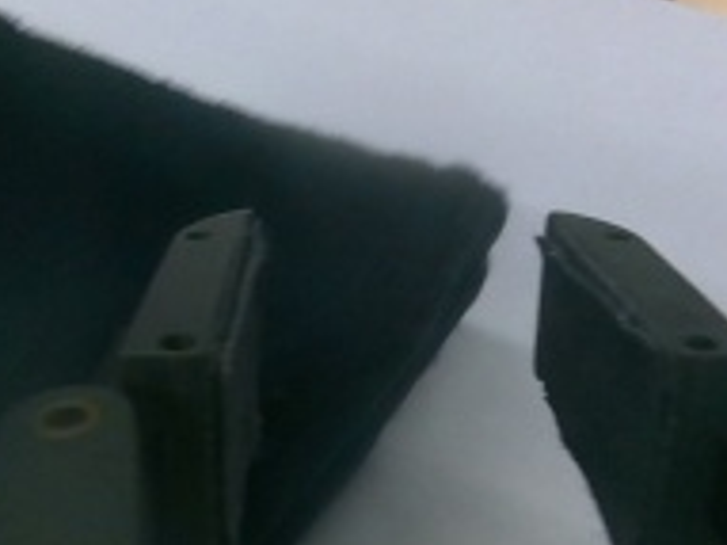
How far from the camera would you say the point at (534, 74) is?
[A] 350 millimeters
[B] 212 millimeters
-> B
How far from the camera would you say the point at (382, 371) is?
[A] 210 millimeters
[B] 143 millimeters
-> B
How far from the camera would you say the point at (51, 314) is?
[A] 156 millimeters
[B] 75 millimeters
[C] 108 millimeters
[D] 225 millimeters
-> A
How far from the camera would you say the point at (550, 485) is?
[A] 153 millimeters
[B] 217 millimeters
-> A
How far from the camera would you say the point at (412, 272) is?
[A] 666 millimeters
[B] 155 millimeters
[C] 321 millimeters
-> B
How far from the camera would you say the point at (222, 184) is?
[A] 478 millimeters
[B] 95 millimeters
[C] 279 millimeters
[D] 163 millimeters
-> D
